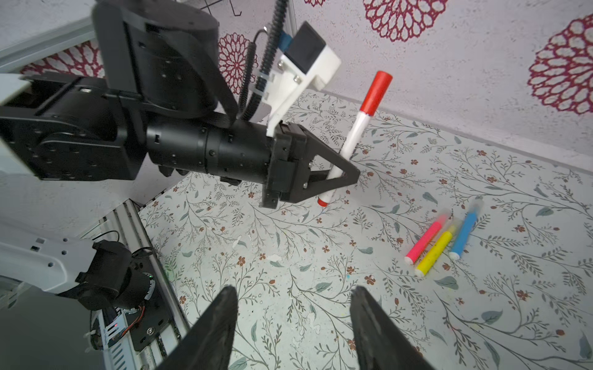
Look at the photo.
Measured from the camera, the yellow pen seen at [433, 255] is 14.1 inches away.
Pointing the fingers straight at the thin white red-capped marker pen seen at [381, 81] calls for a shift of 3.4 inches right and 3.0 inches up.
The depth of the thin white red-capped marker pen seen at [381, 81] is 7.8 inches.
Aligning the TCP with the pink pen seen at [437, 225] requires a shift to the right.
